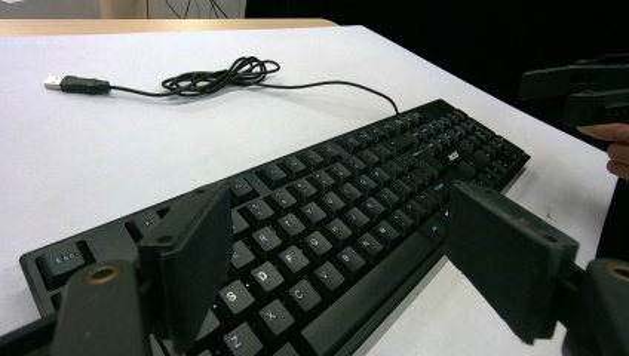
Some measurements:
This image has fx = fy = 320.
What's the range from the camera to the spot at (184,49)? ~14.9 inches
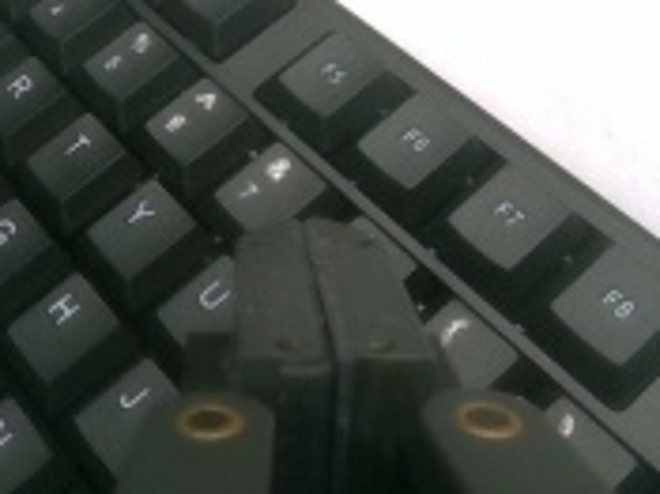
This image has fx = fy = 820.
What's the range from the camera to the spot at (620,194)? ~5.9 inches
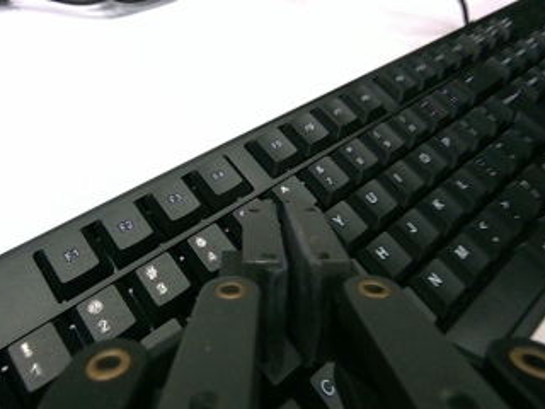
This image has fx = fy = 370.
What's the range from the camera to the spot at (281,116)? ~6.4 inches
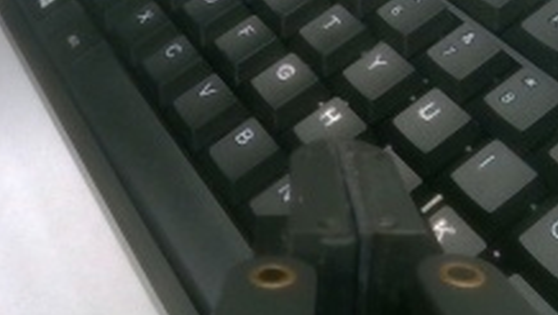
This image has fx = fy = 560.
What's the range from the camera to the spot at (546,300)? ~4.2 inches
